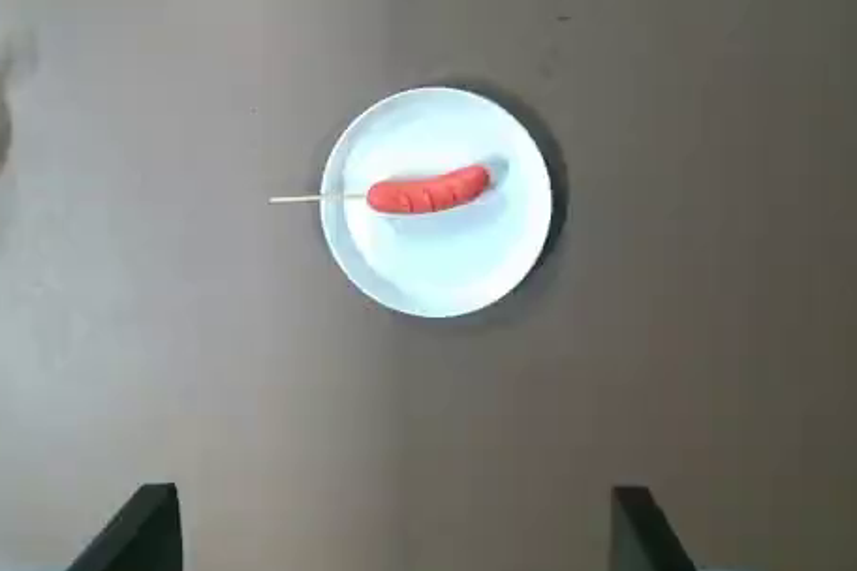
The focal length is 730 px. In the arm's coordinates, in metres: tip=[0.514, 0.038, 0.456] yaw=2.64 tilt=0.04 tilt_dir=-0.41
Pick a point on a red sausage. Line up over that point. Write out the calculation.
Red sausage: at (406, 196)
Going straight down, the gripper lands at: (454, 239)
Error right in the image ≈ -0.037 m
Error up in the image ≈ 0.038 m
Image right, in the arm's axes = (cos(yaw), sin(yaw)) = (cos(2.64), sin(2.64)) = (-0.877, 0.481)
Image up, in the arm's axes = (-sin(yaw), cos(yaw)) = (-0.481, -0.877)
Move = error right * image right + error up * image up = -0.037 * (-0.877, 0.481) + 0.038 * (-0.481, -0.877) = (0.014, -0.051) m
New position = tip + move = (0.514, 0.038) + (0.014, -0.051) = (0.528, -0.013) m
Length of the move = sqrt(0.014^2 + (-0.051)^2) = 0.053 m
Lined up before moving (within 0.02 m)? 0.053 >= 0.02, so no
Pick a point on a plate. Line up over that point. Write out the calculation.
Plate: at (451, 262)
Going straight down, the gripper lands at: (454, 239)
Error right in the image ≈ -0.002 m
Error up in the image ≈ -0.018 m
Image right, in the arm's axes = (cos(yaw), sin(yaw)) = (cos(2.64), sin(2.64)) = (-0.877, 0.481)
Image up, in the arm's axes = (-sin(yaw), cos(yaw)) = (-0.481, -0.877)
Move = error right * image right + error up * image up = -0.002 * (-0.877, 0.481) + (-0.018) * (-0.481, -0.877) = (0.010, 0.015) m
New position = tip + move = (0.514, 0.038) + (0.010, 0.015) = (0.524, 0.053) m
Length of the move = sqrt(0.010^2 + 0.015^2) = 0.018 m
Lined up before moving (within 0.02 m)? 0.018 < 0.02, so yes
